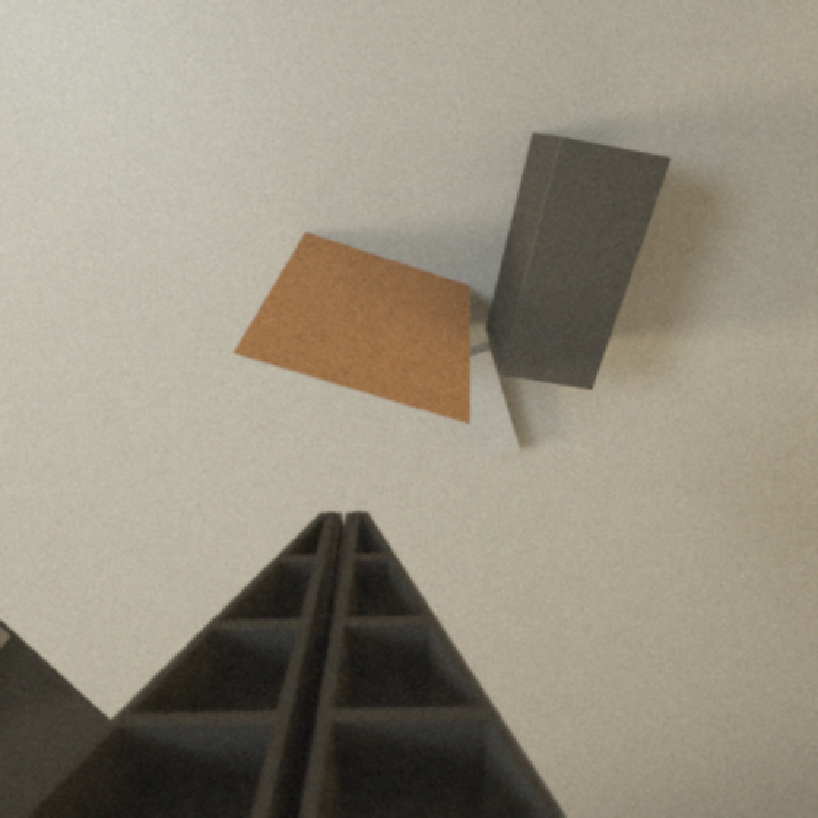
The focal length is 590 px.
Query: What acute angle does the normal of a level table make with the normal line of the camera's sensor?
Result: 26 deg
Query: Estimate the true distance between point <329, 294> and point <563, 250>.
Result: 0.105 m
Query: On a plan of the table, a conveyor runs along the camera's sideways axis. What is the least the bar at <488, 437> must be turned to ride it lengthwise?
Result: 71 deg
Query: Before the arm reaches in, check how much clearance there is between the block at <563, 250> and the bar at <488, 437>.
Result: 0.007 m
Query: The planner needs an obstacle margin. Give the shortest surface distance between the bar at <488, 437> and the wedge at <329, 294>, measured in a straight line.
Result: 0.014 m
